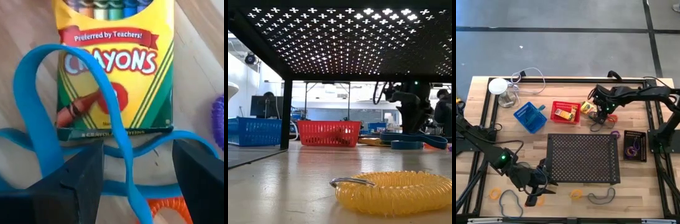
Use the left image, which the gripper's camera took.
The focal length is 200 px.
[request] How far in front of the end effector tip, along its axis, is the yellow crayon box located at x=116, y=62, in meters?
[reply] Approx. 0.017 m.
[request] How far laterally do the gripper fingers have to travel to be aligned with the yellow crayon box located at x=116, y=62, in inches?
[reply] 0.6 in left.
